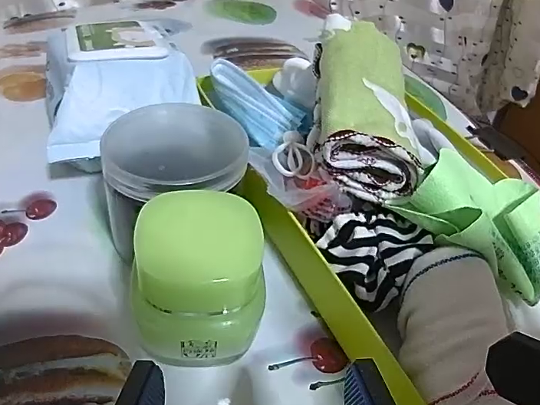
Query: is the green jar at 195,280 thinner than 10 cm across
Reply YES or NO.
Result: YES
Query: From the image, estimate how long the green jar at 195,280 really is. (Unit: cm)
Result: It's 7 cm long.
Query: Can you estimate how far the green jar at 195,280 is from the light green cloth at 455,197 (cm)?
Result: ~12 cm
